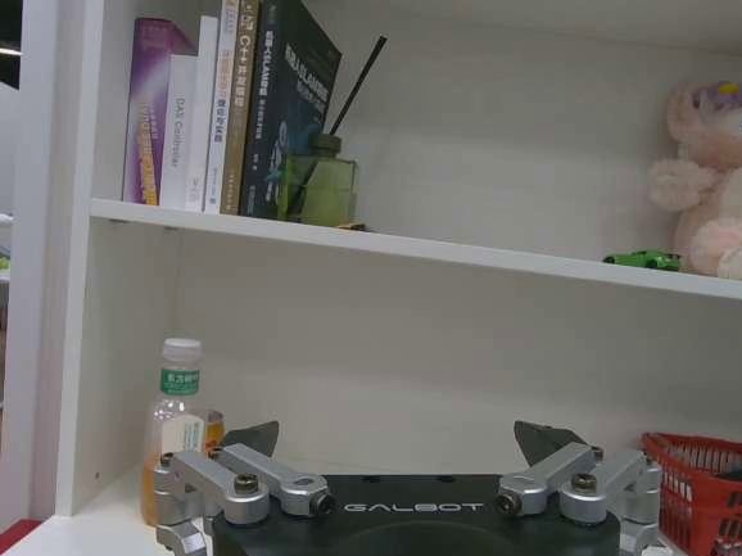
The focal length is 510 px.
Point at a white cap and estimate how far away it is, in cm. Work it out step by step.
Location: (177, 349)
Endpoints: (162, 350), (200, 350)
Apparent span = 200 - 162 = 38 px
Actual span ≈ 4.0 cm
Depth = focal length · actual span / apparent span = 510 · 4.0 / 38 = 53.7 cm
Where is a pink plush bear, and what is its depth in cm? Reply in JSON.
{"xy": [722, 180], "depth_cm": 63.6}
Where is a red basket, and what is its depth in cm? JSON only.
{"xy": [722, 520], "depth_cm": 60.6}
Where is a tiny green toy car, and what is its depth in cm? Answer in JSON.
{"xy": [654, 260], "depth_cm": 55.4}
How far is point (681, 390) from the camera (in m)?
0.763
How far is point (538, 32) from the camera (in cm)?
71.1
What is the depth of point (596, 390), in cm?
76.6
